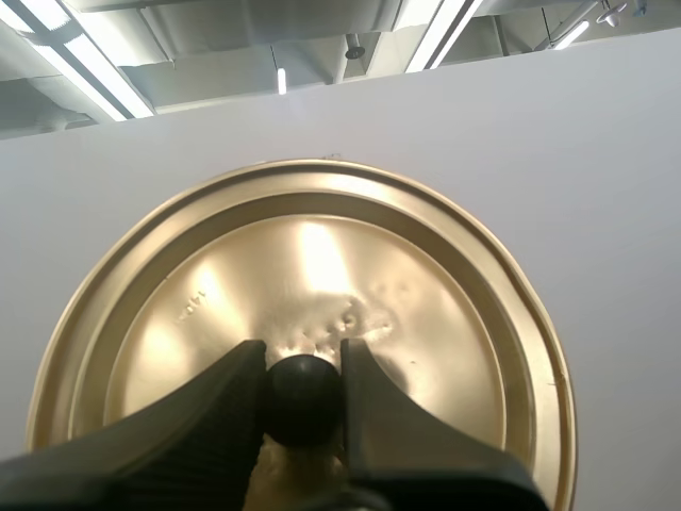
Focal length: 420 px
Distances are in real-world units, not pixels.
Any idea how far the spot at x=528, y=151 is from the spot at x=93, y=33? Tell me briefly. About 99.6 inches, straight-line.
Which sits further from the lens, the spot at x=93, y=33 or the spot at x=487, y=108? Answer in a sentence. My answer is the spot at x=93, y=33.
Q: distance between the spot at x=487, y=108 and the spot at x=654, y=355? Tell me briefly. About 10.8 inches.
